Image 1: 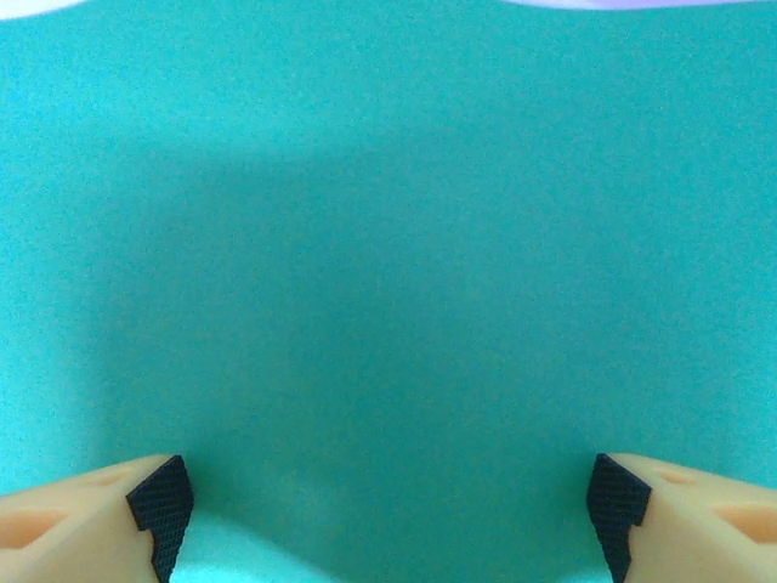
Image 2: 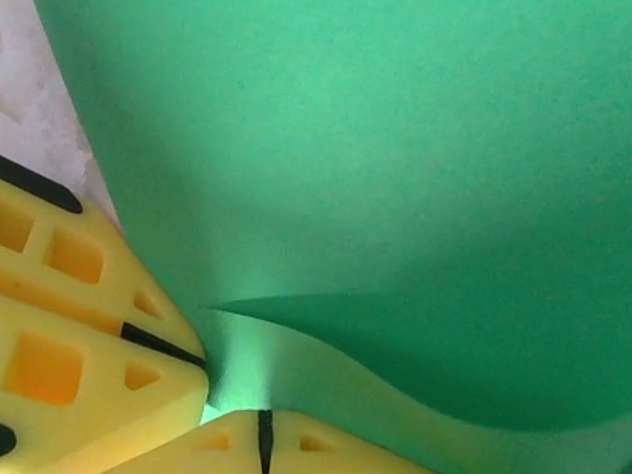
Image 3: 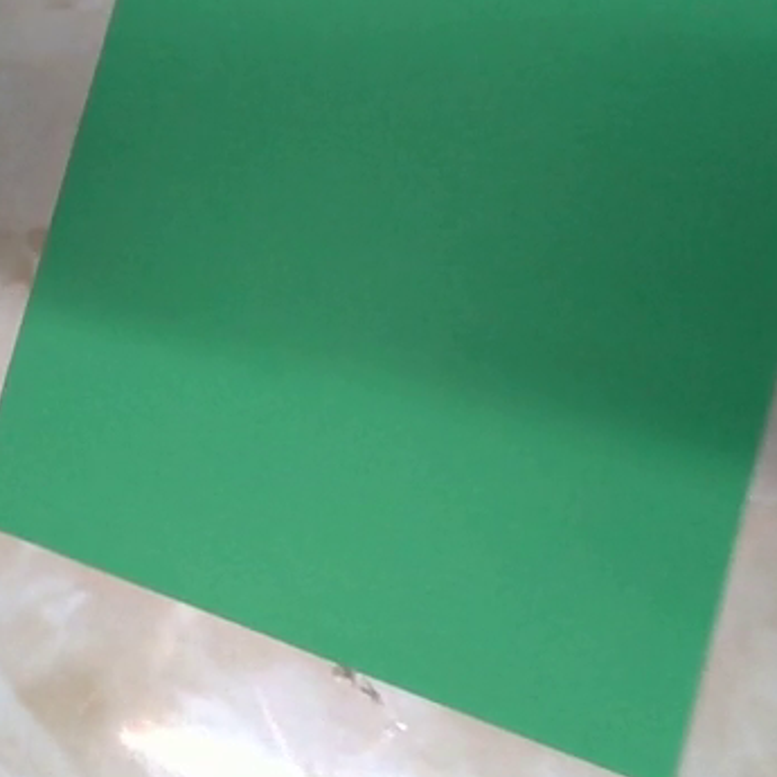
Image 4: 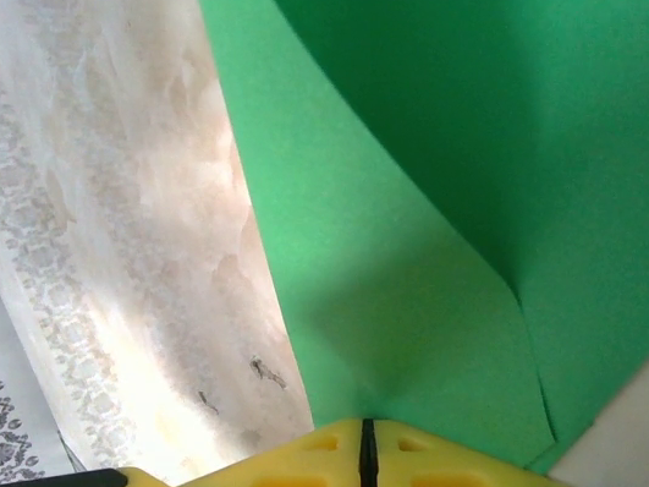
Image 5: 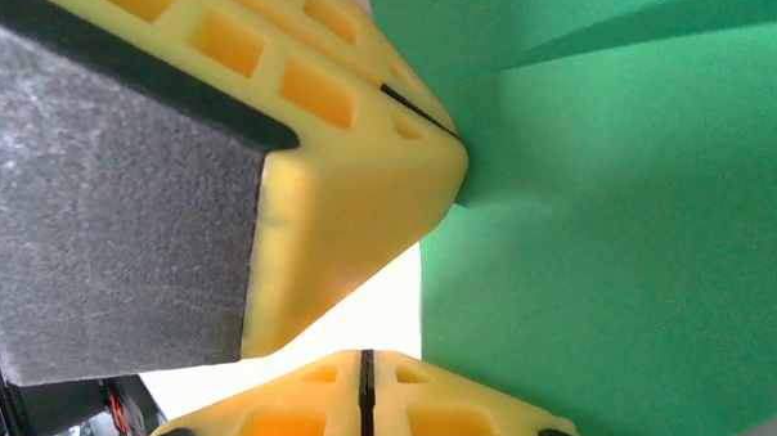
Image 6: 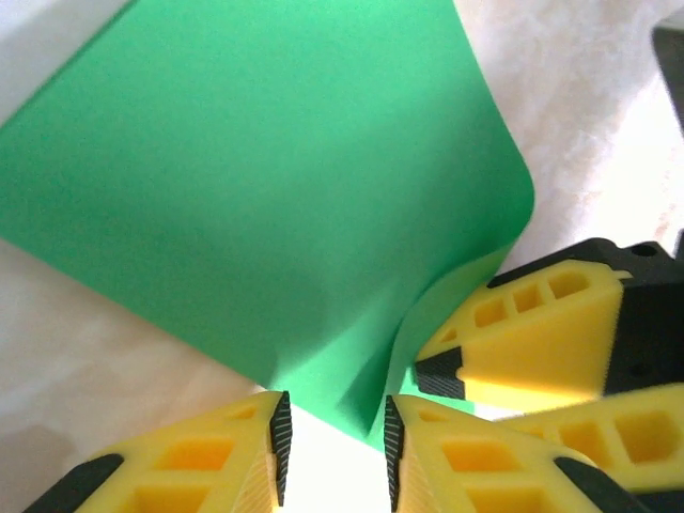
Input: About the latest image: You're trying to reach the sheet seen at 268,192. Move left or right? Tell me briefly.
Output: Left!
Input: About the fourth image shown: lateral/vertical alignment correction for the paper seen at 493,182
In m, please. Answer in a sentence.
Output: The offset is 0.01 m right and 0.06 m up.
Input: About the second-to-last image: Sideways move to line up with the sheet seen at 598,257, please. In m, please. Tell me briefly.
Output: About 0.03 m right, I think.
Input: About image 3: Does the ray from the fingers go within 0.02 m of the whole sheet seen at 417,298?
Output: Yes
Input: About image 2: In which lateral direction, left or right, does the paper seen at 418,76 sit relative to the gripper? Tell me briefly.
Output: Hmm, right.
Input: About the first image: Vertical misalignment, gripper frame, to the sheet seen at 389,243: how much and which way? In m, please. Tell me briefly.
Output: 0.04 m up.
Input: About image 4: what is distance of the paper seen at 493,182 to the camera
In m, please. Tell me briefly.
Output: Somewhere near 0.06 m.
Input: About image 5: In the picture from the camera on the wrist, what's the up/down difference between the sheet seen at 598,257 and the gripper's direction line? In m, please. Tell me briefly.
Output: About 0.03 m up.
